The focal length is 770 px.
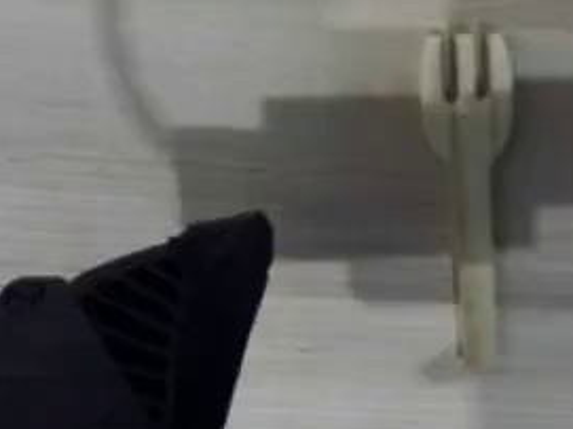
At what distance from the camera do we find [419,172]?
21.9 centimetres

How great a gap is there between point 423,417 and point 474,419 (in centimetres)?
1.7

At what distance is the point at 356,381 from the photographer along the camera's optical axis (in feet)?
0.85

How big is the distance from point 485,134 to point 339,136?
0.04 metres

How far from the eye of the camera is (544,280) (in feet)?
0.76

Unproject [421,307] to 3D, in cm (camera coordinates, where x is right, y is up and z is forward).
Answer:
(4.2, -2.9, 24.1)

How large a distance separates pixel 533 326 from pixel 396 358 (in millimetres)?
46

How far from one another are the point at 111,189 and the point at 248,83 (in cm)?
5.2

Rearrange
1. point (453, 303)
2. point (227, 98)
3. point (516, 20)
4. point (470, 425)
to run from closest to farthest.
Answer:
1. point (516, 20)
2. point (227, 98)
3. point (453, 303)
4. point (470, 425)

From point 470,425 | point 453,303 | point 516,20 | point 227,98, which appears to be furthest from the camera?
point 470,425

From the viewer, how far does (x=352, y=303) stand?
24.3 centimetres

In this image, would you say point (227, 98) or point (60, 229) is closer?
point (227, 98)

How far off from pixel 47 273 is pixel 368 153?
10.6cm

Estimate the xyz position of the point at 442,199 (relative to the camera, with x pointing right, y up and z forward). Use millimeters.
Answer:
(45, 4, 223)

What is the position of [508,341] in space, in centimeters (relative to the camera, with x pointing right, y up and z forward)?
(7.1, -4.1, 24.4)

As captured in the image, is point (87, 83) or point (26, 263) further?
point (26, 263)

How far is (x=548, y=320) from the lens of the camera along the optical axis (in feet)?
0.78

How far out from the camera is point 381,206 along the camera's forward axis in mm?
226

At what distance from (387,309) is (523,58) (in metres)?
0.09

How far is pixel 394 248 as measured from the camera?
232 millimetres

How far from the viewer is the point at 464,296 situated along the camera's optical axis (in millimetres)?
235

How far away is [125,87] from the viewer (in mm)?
219

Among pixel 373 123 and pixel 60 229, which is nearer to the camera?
pixel 373 123
